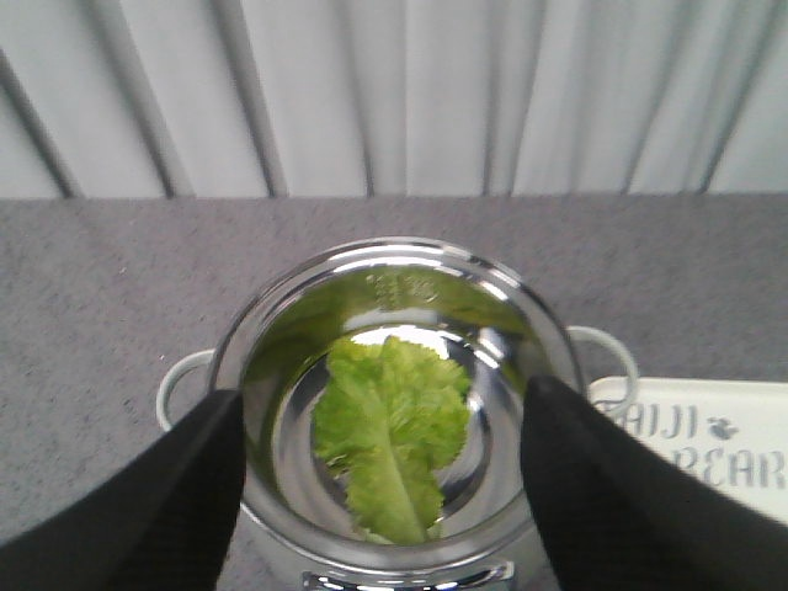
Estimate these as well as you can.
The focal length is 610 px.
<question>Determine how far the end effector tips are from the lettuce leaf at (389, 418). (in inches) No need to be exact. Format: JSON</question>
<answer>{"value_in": 12}</answer>
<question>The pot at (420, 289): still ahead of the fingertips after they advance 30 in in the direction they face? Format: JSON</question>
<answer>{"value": false}</answer>
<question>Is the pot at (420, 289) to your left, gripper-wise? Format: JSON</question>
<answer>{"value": false}</answer>
